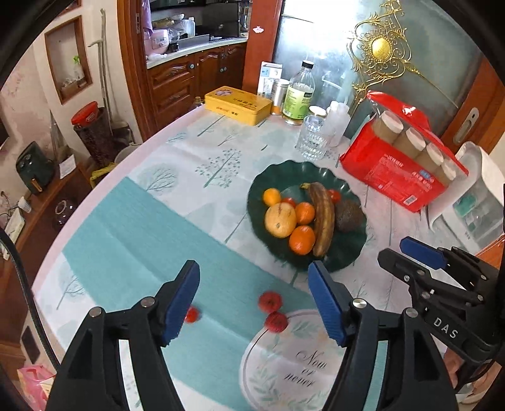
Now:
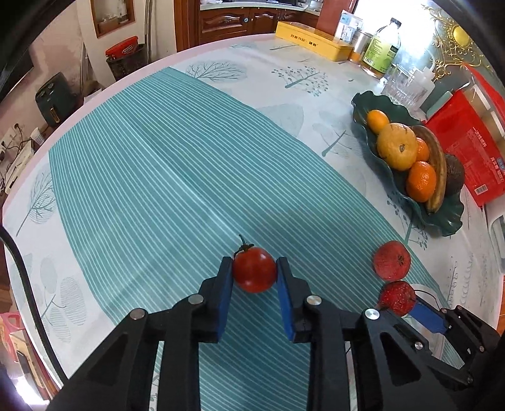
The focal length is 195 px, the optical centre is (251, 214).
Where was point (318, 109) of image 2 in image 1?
[226, 201]
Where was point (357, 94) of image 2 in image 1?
[257, 175]
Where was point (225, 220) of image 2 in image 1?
hidden
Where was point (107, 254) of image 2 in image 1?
hidden
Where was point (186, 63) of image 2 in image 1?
[138, 170]
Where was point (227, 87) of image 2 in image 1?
[166, 198]
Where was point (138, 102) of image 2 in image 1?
[113, 217]
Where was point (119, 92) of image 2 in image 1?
[97, 205]
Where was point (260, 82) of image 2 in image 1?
[187, 186]
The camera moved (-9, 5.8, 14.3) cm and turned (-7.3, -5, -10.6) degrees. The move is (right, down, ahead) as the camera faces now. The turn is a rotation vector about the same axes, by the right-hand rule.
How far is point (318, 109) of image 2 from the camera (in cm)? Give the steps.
Same point in image 1: (226, 201)
Lens distortion: too large to triangulate
Depth ≈ 20.9 cm
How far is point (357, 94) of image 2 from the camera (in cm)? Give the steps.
Same point in image 1: (257, 175)
Lens distortion: too large to triangulate
Depth ≈ 20.1 cm
